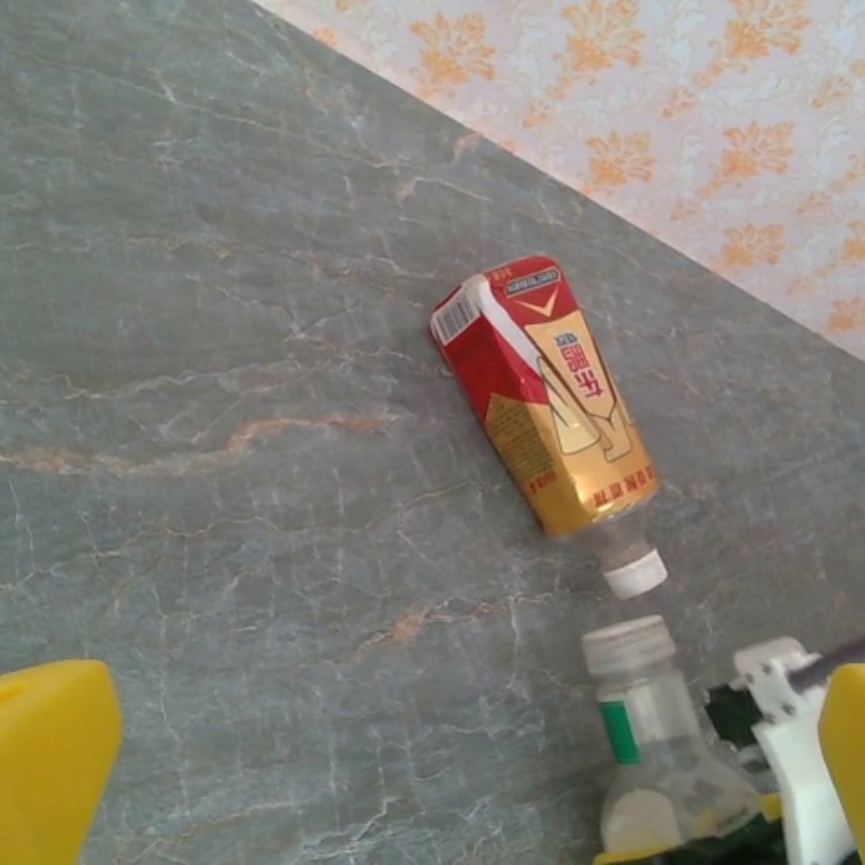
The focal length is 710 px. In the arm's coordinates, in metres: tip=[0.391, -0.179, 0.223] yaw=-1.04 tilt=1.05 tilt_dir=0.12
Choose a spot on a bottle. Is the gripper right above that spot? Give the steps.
Bottle: at (510, 328)
Going straight down, the gripper lands at: (135, 753)
Error right in the picture: about 0.126 m
Error up in the picture: about 0.193 m
Picture right, in the arm's axes = (cos(yaw), sin(yaw)) = (cos(-1.04), sin(-1.04)) = (0.506, -0.862)
Picture up, in the arm's axes = (-sin(yaw), cos(yaw)) = (0.862, 0.506)
Move = error right * picture right + error up * picture up = 0.126 * (0.506, -0.862) + 0.193 * (0.862, 0.506) = (0.230, -0.011) m
New position = tip + move = (0.391, -0.179) + (0.230, -0.011) = (0.621, -0.190) m
Length of the move = sqrt(0.230^2 + (-0.011)^2) = 0.230 m
Lined up (within 0.02 m)? 0.230 >= 0.02, so no
